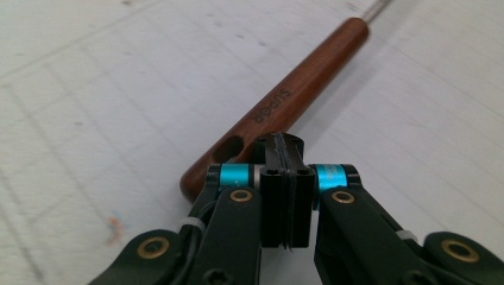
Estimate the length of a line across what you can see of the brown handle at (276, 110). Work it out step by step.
Actual span ≈ 1.6 cm
Edge pixels: (263, 97), (290, 125)
Span in pixels = √((290 - 263)² + (125 - 97)²) = 39 px
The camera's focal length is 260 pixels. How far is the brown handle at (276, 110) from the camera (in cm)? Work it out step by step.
Depth = focal length · actual span / span in pixels = 260 · 1.6 / 39 = 10.7 cm
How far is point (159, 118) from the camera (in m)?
0.126
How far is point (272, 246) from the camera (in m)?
0.079
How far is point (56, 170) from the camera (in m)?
0.111
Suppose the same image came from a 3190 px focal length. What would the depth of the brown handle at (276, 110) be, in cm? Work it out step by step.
Depth = focal length · actual span / span in pixels = 3190 · 1.6 / 39 = 130.9 cm
